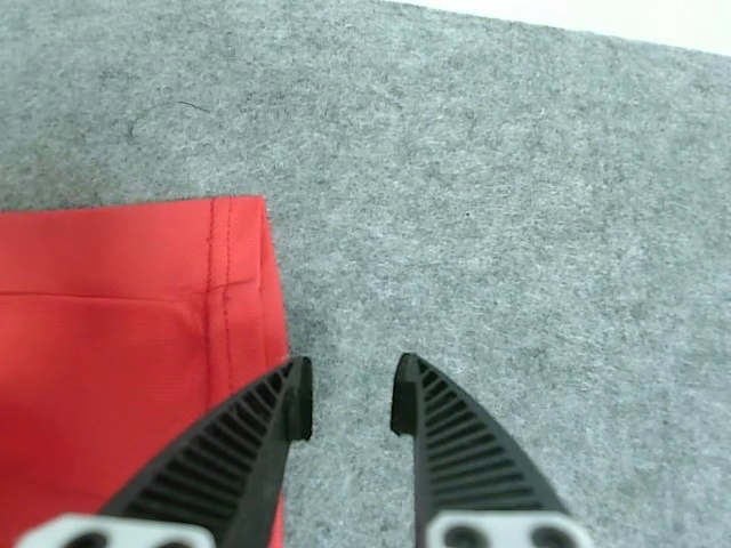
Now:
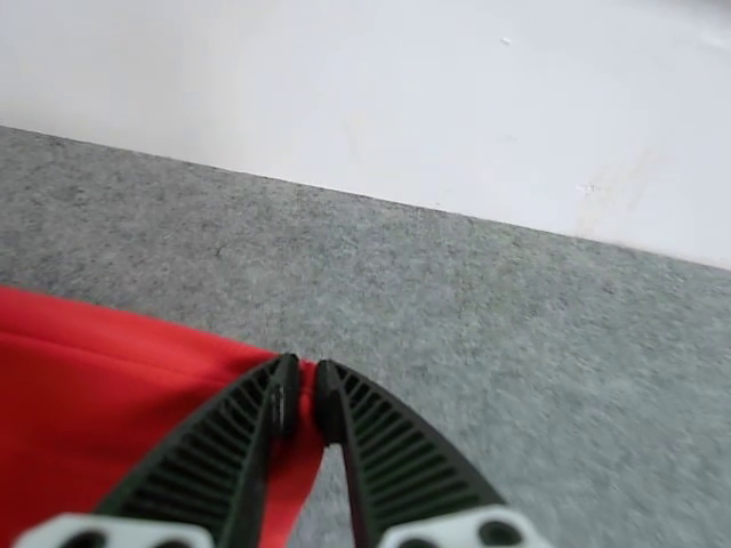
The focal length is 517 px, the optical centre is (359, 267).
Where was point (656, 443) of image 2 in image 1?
out of view
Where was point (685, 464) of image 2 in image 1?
out of view
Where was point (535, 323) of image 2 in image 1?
out of view
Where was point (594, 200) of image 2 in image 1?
out of view
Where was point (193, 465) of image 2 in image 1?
on the gripper
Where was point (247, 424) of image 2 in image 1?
on the gripper
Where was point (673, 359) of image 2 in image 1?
out of view
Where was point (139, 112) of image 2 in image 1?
out of view
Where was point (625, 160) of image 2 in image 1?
out of view
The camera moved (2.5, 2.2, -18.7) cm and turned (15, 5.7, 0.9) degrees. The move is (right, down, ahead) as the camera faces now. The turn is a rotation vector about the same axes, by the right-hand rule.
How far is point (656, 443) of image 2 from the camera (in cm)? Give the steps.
Same point in image 1: out of view, so can't triangulate
Depth ~ 35.0 cm
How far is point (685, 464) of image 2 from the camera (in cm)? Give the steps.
Same point in image 1: out of view, so can't triangulate
Depth ~ 34.4 cm
